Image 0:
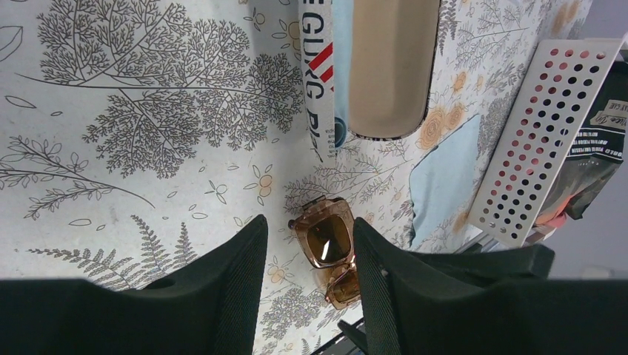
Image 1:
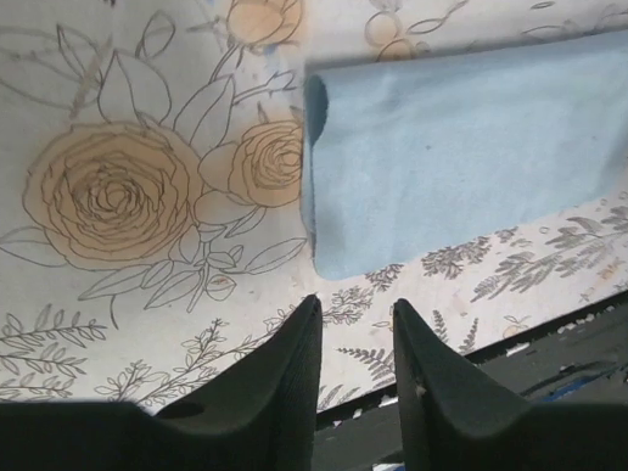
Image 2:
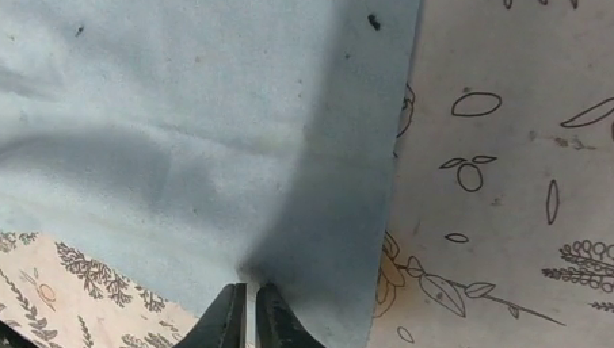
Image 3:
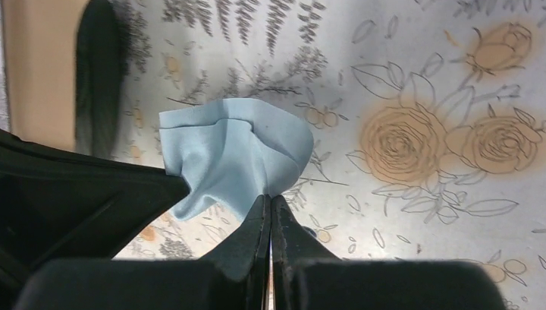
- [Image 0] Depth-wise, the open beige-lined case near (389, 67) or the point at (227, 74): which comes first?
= point at (227, 74)
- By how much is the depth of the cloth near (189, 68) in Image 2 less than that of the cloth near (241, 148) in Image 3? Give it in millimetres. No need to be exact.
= 27
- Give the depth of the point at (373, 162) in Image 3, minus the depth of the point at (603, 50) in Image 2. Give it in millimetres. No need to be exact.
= 78
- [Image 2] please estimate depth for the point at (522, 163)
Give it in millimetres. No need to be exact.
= 107
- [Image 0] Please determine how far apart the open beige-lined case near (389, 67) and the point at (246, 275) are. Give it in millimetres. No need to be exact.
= 170
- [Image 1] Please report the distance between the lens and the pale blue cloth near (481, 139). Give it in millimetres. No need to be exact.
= 170
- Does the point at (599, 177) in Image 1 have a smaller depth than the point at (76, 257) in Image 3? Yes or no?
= No.
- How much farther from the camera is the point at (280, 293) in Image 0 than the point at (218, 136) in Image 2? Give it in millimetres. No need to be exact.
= 139
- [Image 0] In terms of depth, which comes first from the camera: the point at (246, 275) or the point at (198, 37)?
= point at (246, 275)
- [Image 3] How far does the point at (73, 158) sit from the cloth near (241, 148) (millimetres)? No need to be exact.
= 82
